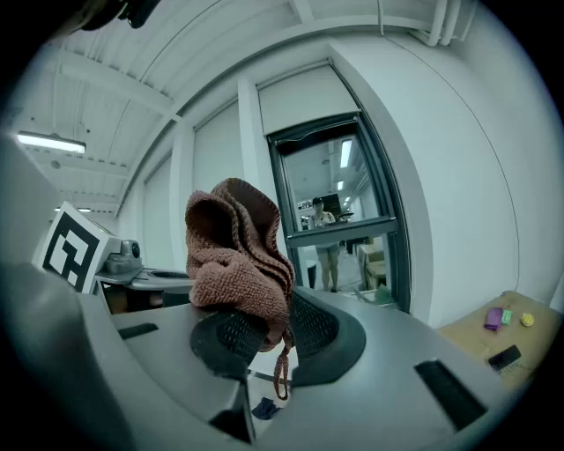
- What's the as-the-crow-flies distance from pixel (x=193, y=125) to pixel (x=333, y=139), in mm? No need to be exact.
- Best guess: 1642 millimeters.
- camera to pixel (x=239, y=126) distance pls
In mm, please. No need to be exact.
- I'd estimate 1020 millimeters.
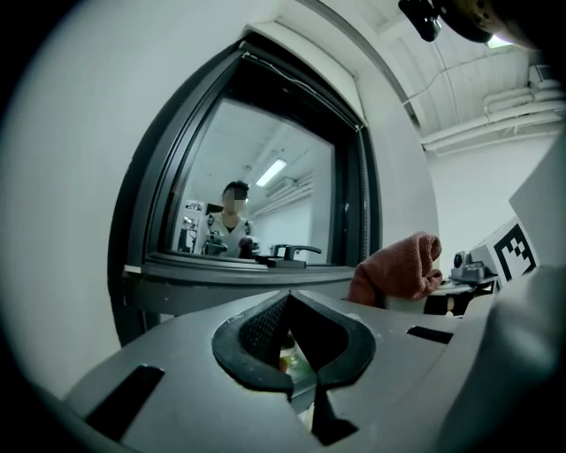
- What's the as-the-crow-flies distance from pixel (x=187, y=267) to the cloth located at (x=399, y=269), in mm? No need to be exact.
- Best guess: 329 millimeters.
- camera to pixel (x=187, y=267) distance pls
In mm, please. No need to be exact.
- I'd estimate 226 millimeters.
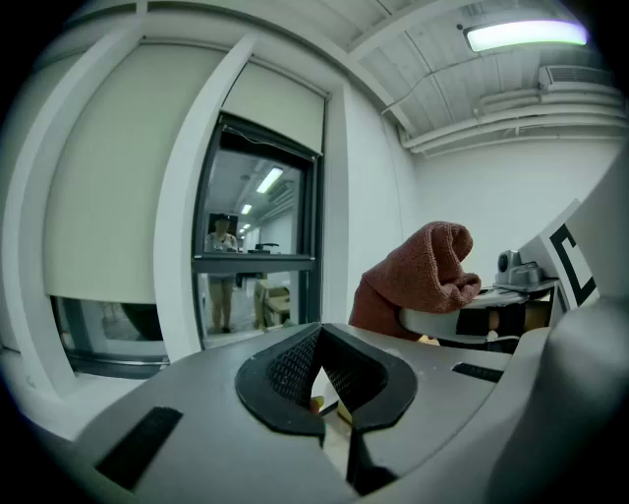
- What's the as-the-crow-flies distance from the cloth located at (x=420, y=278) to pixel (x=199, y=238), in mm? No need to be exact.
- Best guess: 831 millimeters.
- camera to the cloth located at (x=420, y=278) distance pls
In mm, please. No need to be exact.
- I'd estimate 81 millimeters.
